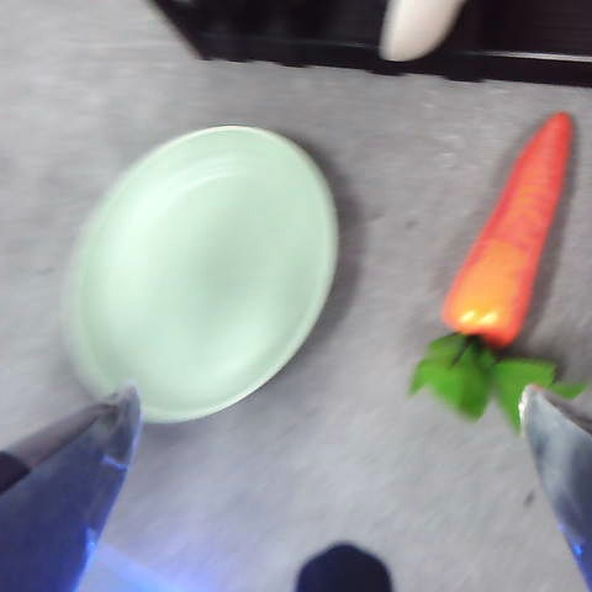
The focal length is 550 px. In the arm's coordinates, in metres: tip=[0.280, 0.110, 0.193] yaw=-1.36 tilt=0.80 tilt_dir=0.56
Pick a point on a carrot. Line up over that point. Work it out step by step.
Carrot: at (509, 241)
Spot straight below the gripper: (449, 462)
Gap right in the image ≈ 0.044 m
Gap up in the image ≈ 0.105 m
Image right, in the arm's axes = (cos(yaw), sin(yaw)) = (cos(-1.36), sin(-1.36)) = (0.209, -0.978)
Image up, in the arm's axes = (-sin(yaw), cos(yaw)) = (0.978, 0.209)
Move = gap right * image right + gap up * image up = 0.044 * (0.209, -0.978) + 0.105 * (0.978, 0.209) = (0.112, -0.021) m
New position = tip + move = (0.280, 0.110) + (0.112, -0.021) = (0.392, 0.089) m
Distance to move = sqrt(0.112^2 + (-0.021)^2) = 0.114 m
Lined up already (within 0.02 m)? 0.114 >= 0.02, so no
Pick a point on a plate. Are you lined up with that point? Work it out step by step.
Plate: at (202, 267)
Spot straight below the gripper: (449, 462)
Gap right in the image ≈ -0.161 m
Gap up in the image ≈ 0.134 m
Image right, in the arm's axes = (cos(yaw), sin(yaw)) = (cos(-1.36), sin(-1.36)) = (0.209, -0.978)
Image up, in the arm's axes = (-sin(yaw), cos(yaw)) = (0.978, 0.209)
Move = gap right * image right + gap up * image up = -0.161 * (0.209, -0.978) + 0.134 * (0.978, 0.209) = (0.097, 0.185) m
New position = tip + move = (0.280, 0.110) + (0.097, 0.185) = (0.377, 0.295) m
Distance to move = sqrt(0.097^2 + 0.185^2) = 0.209 m
Lined up (within 0.02 m)? 0.209 >= 0.02, so no
